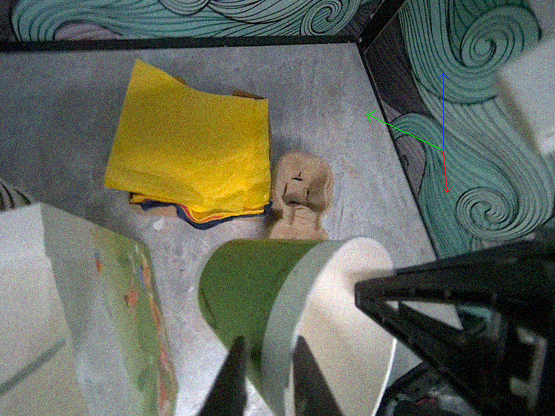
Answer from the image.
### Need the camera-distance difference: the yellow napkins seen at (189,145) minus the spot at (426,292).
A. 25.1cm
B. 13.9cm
A

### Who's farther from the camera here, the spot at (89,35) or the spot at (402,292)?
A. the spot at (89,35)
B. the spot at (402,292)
A

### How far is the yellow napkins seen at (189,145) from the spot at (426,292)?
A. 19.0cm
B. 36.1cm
B

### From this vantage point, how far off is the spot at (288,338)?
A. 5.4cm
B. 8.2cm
B

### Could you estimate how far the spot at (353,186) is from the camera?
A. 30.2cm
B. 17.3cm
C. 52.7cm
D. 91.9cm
C

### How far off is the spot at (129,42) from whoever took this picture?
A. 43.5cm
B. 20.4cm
A

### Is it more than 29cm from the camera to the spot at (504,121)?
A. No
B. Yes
B

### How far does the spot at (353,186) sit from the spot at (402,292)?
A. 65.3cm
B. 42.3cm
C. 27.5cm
B

